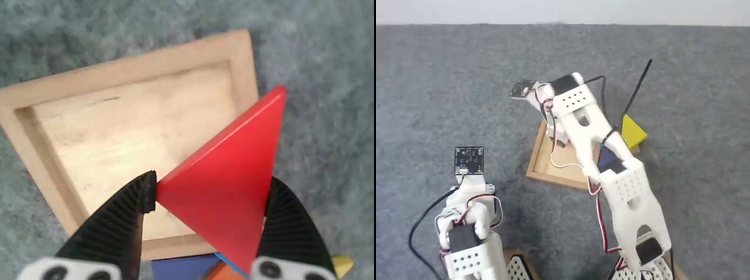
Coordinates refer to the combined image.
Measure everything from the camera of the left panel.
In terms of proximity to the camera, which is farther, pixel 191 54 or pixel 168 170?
pixel 168 170

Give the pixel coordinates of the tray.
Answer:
(116, 76)

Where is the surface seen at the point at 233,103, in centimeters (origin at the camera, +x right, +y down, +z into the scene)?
(2.4, -1.6, 12.7)

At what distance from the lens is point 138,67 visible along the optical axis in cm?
11.6

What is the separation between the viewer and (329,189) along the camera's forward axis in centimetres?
15.8

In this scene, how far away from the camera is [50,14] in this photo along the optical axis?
11.8 cm

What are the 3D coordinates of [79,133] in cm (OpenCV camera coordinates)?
(-5.4, -0.1, 13.9)

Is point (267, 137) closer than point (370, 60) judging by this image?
Yes

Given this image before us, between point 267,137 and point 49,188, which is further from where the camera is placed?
point 49,188

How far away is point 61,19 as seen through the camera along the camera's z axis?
0.119 m

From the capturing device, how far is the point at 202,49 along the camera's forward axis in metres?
0.112

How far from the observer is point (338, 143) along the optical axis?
5.67 inches

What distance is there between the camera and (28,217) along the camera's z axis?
0.561ft

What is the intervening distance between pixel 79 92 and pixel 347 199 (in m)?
0.163

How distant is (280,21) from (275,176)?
0.083 meters

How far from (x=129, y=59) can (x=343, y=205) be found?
5.93 inches

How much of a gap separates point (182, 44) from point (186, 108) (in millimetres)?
30

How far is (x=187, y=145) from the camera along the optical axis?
5.39 inches
